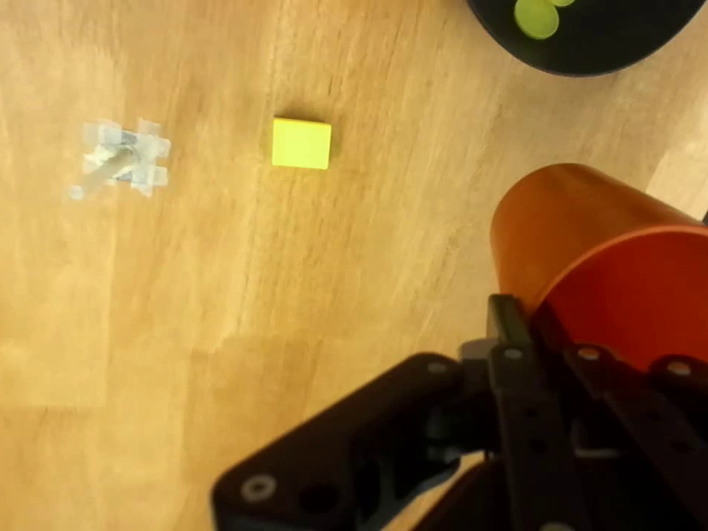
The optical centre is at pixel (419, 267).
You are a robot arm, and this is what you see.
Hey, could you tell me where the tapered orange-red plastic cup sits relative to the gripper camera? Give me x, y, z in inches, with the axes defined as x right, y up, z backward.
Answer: (3.5, -0.2, -8.1)
